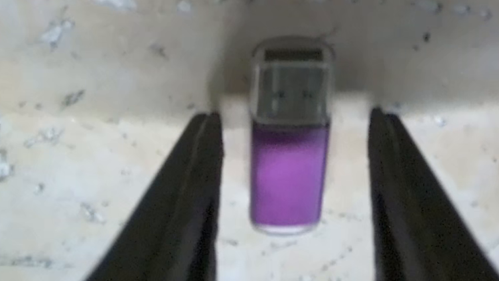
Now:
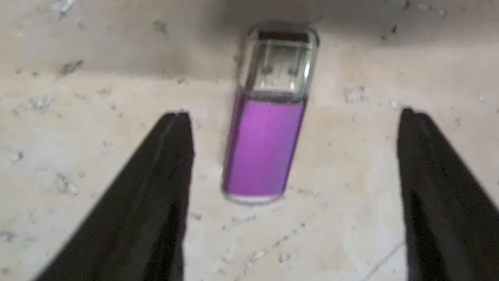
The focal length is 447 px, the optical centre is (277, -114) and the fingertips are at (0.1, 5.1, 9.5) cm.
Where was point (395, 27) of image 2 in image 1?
[428, 35]
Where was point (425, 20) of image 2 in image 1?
[464, 24]
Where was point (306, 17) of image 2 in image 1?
[319, 30]
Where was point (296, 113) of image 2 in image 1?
[320, 136]
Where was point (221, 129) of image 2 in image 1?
[243, 153]
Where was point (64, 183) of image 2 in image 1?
[90, 212]
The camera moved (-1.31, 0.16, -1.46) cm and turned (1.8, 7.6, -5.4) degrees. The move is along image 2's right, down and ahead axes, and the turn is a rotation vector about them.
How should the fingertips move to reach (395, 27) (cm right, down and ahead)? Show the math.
Match in image 1: (428, 35)
Lens distortion: small
Without the rotation = (428, 35) rotated by (-1.8, -7.6, 5.4) degrees = (351, 56)
Shift in x = 351 - 395 = -44 px
Pixels from centre = 351 - 277 = 74 px
Depth = (focal length * move right - pixels from centre * move ahead) / shift = (447 * (-1.31) - 74 * (-1.46)) / (-44) = (-585.57 - (-108.04)) / (-44) = -477.53 / (-44) = 10.9 cm
Right of the camera ≈ 2.9 cm
Down from the camera ≈ 3.2 cm
From the fingertips = (right, down, depth) - fingertips = (2.9, 3.2, 10.9) - (0.1, 5.1, 9.5) = (2.8, -1.9, 1.4) cm
Between the fingers? no
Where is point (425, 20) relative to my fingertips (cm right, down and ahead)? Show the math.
Match in image 1: (464, 24)
Lens distortion: small
Without the rotation = (464, 24) rotated by (-1.8, -7.6, 5.4) degrees = (386, 47)
Shift in x = 386 - 425 = -39 px
Pixels from centre = 386 - 277 = 109 px
Depth = (focal length * move right - pixels from centre * move ahead) / shift = (447 * (-1.31) - 109 * (-1.46)) / (-39) = (-585.57 - (-159.14)) / (-39) = -426.43 / (-39) = 10.9 cm
Right of the camera ≈ 3.6 cm
Down from the camera ≈ 3.0 cm
From the fingertips = (right, down, depth) - fingertips = (3.6, 3.0, 10.9) - (0.1, 5.1, 9.5) = (3.5, -2.1, 1.4) cm
Between the fingers? no
